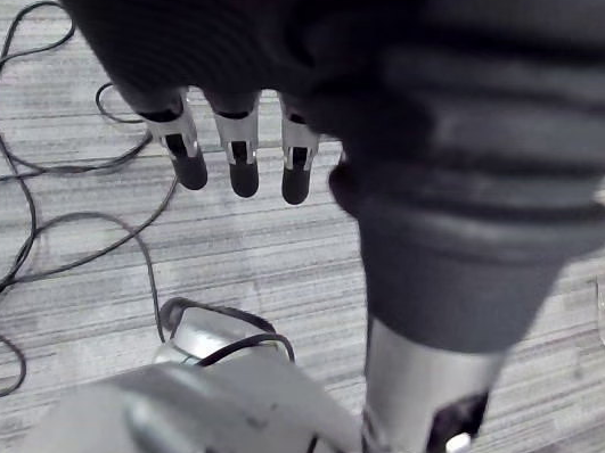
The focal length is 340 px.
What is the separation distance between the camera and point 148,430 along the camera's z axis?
10.8 cm

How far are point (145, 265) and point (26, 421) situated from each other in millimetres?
267

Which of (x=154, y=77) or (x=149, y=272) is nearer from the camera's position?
(x=154, y=77)

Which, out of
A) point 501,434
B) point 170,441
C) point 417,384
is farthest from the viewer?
point 501,434

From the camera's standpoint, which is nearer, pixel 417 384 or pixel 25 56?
pixel 417 384

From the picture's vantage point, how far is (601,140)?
0.137 ft

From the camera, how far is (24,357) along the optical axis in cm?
46.8

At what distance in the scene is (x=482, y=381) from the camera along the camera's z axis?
6.2cm

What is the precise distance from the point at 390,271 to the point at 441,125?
0.078 ft

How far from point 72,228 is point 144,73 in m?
0.544

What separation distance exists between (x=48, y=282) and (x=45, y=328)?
6.7cm

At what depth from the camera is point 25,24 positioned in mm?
522

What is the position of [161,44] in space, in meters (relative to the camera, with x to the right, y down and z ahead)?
(-0.025, -0.032, 0.063)

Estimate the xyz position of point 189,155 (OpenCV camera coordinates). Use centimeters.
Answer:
(-5.3, -3.3, 16.2)

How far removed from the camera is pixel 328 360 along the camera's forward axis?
0.574 metres

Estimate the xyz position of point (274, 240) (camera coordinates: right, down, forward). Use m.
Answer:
(-0.050, 0.026, 0.590)

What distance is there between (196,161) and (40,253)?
18.76 inches

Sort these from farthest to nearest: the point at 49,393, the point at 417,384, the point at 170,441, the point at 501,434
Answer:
the point at 501,434
the point at 49,393
the point at 170,441
the point at 417,384

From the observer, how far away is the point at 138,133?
0.539 metres

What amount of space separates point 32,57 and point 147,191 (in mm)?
260

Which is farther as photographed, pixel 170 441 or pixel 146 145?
pixel 146 145

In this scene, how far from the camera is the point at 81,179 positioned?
1.722 feet

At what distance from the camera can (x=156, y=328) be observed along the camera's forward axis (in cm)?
51.9
